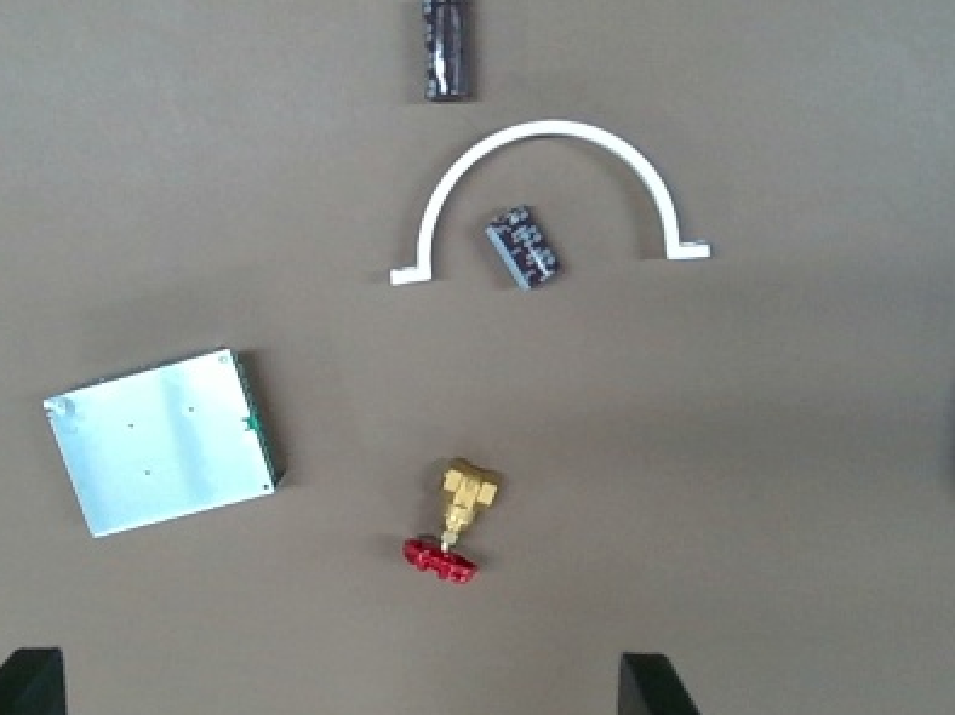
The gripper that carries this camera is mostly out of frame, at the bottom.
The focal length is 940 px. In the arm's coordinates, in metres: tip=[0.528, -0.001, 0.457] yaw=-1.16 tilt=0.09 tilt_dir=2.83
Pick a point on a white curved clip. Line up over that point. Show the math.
White curved clip: pixel (422, 272)
Going straight down, the gripper lands at: (425, 336)
Offset right in the image ~ 0.000 m
Offset up in the image ~ 0.043 m
Image right, in the arm's axes = (cos(yaw), sin(yaw)) = (cos(-1.16), sin(-1.16)) = (0.399, -0.917)
Image up, in the arm's axes = (-sin(yaw), cos(yaw)) = (0.917, 0.399)
Move = offset right * image right + offset up * image up = 0.000 * (0.399, -0.917) + 0.043 * (0.917, 0.399) = (0.039, 0.017) m
New position = tip + move = (0.528, -0.001) + (0.039, 0.017) = (0.567, 0.016) m
Length of the move = sqrt(0.039**2 + 0.017**2) = 0.043 m
Lined up before the move (within 0.02 m)? 0.043 >= 0.02, so no
